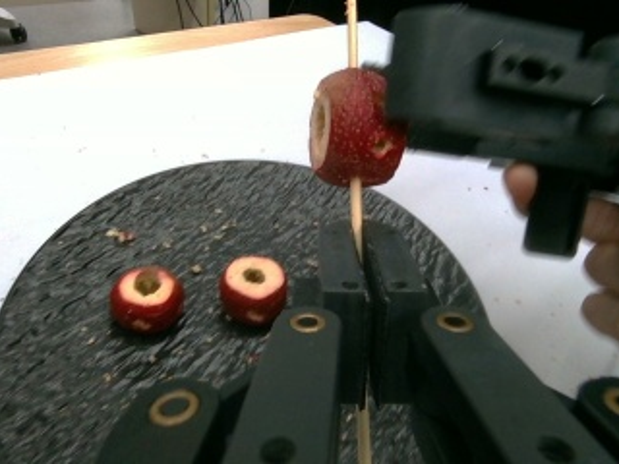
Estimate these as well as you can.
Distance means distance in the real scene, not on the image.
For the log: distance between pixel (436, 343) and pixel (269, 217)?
18 cm
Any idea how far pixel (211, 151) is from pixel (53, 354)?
17 cm
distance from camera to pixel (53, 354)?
16 cm
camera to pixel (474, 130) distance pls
9 cm
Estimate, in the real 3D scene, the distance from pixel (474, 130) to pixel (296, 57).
39 cm
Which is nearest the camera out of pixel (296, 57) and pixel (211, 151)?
pixel (211, 151)
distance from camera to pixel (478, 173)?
33 cm
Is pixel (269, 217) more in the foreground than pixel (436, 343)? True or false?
false
